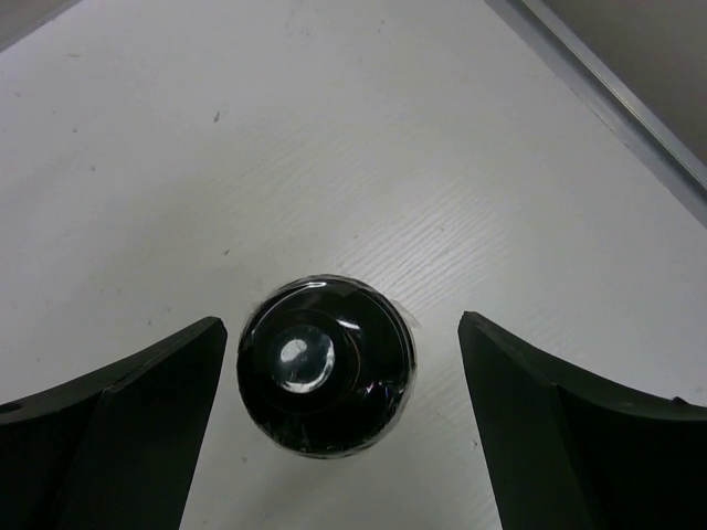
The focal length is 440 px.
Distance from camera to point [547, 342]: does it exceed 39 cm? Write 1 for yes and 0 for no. 0
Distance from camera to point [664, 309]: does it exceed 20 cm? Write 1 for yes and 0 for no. 1
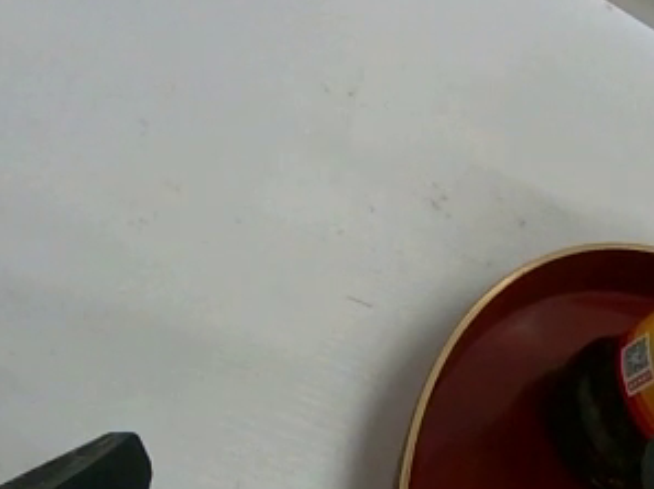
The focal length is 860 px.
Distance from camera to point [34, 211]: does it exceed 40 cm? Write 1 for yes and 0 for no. 0
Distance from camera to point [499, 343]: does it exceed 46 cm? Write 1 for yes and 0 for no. 0
